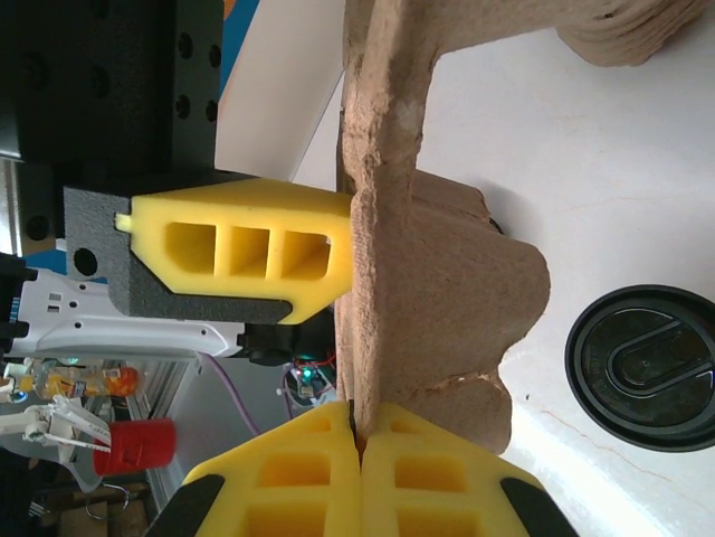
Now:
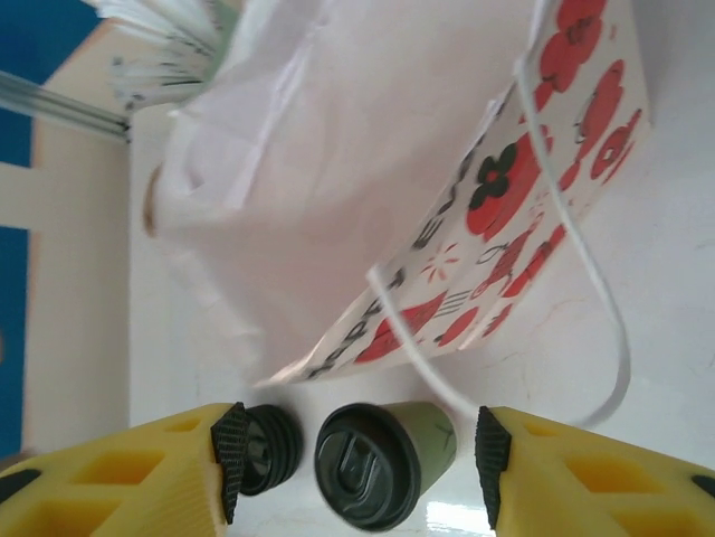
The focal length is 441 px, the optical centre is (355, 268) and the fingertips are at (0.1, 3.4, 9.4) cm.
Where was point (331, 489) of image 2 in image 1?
[593, 363]
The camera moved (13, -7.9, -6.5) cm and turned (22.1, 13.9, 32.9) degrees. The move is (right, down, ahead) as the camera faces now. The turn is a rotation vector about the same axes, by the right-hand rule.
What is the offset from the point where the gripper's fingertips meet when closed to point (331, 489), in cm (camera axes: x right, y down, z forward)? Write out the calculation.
In image 1: (593, 363)
Lens distortion: small
With the camera's turn undone = (593, 363) rotated by (-22.1, -13.9, -32.9) degrees = (549, 410)
Disparity in x = 549 - 331 = 218 px
Pixels from centre = 549 - 355 = 194 px
Depth = (focal length * move right - pixels from centre * move ahead) / disparity = (441 * 13 - 194 * (-6.5)) / 218 = (5733 - (-1261)) / 218 = 6994 / 218 = 32.1 cm
Right of the camera = (x - centre x) * depth / focal length = (331 - 355) * 32.1 / 441 = -1.7 cm
Down from the camera = (y - centre y) * depth / focal length = (489 - 268) * 32.1 / 441 = 16.1 cm
From the fingertips = (right, down, depth) - fingertips = (-1.7, 16.1, 32.1) - (0.1, 3.4, 9.4) = (-1.8, 12.7, 22.7) cm
Between the fingers? no
